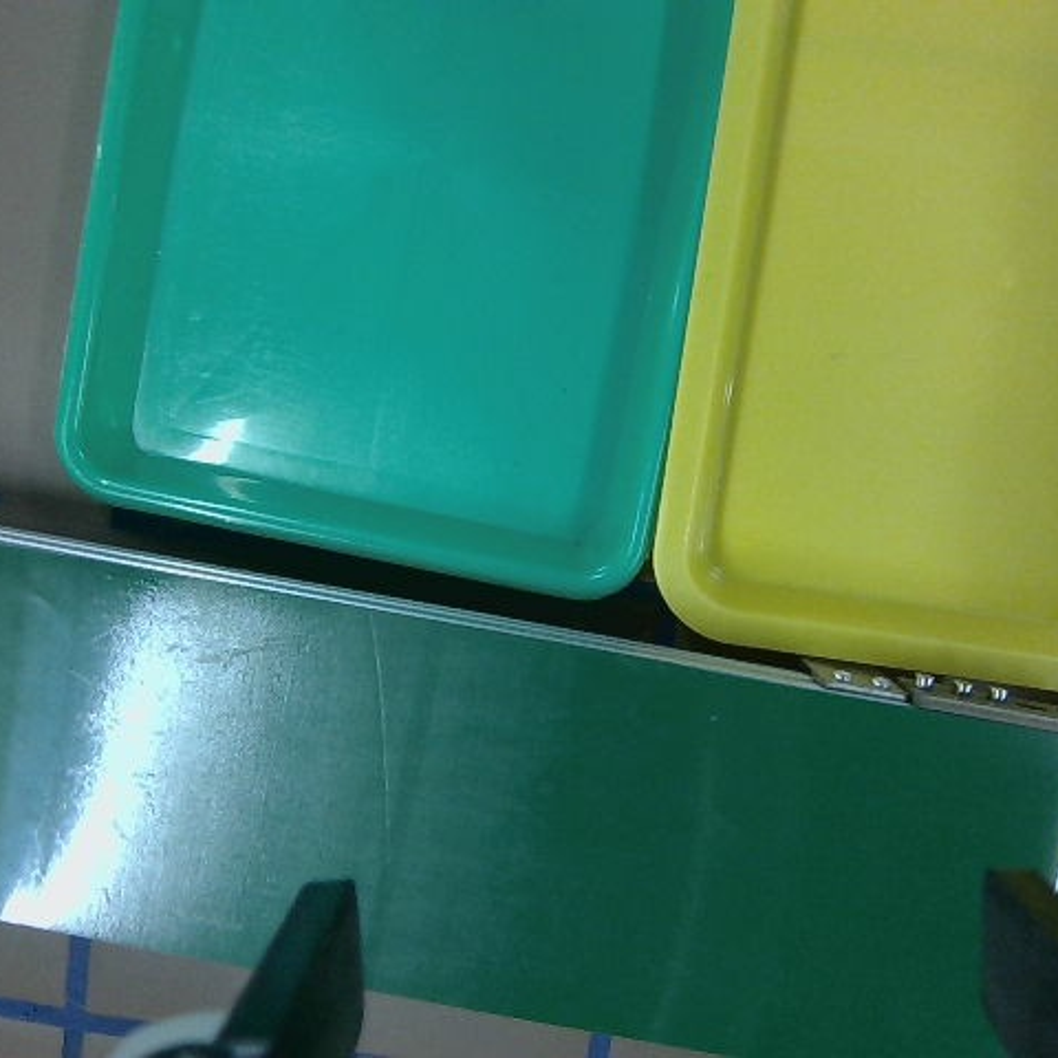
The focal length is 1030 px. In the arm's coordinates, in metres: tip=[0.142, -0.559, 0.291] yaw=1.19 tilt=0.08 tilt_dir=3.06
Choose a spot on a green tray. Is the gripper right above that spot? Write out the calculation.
Green tray: at (386, 270)
Spot straight below the gripper: (638, 664)
Offset right in the picture ≈ -0.102 m
Offset up in the picture ≈ 0.162 m
Picture right, in the arm's axes = (cos(yaw), sin(yaw)) = (cos(1.19), sin(1.19)) = (0.372, 0.928)
Picture up, in the arm's axes = (-sin(yaw), cos(yaw)) = (-0.928, 0.372)
Move = offset right × picture right + offset up × picture up = -0.102 × (0.372, 0.928) + 0.162 × (-0.928, 0.372) = (-0.188, -0.034) m
New position = tip + move = (0.142, -0.559) + (-0.188, -0.034) = (-0.046, -0.593) m
Length of the move = √((-0.188)² + (-0.034)²) = 0.191 m
Lined up (within 0.02 m)? 0.191 ≥ 0.02, so no
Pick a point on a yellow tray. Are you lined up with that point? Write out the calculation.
Yellow tray: at (984, 424)
Spot straight below the gripper: (638, 664)
Offset right in the picture ≈ 0.150 m
Offset up in the picture ≈ 0.091 m
Picture right, in the arm's axes = (cos(yaw), sin(yaw)) = (cos(1.19), sin(1.19)) = (0.372, 0.928)
Picture up, in the arm's axes = (-sin(yaw), cos(yaw)) = (-0.928, 0.372)
Move = offset right × picture right + offset up × picture up = 0.150 × (0.372, 0.928) + 0.091 × (-0.928, 0.372) = (-0.029, 0.173) m
New position = tip + move = (0.142, -0.559) + (-0.029, 0.173) = (0.113, -0.386) m
Length of the move = √((-0.029)² + 0.173²) = 0.175 m
Lined up (within 0.02 m)? 0.175 ≥ 0.02, so no
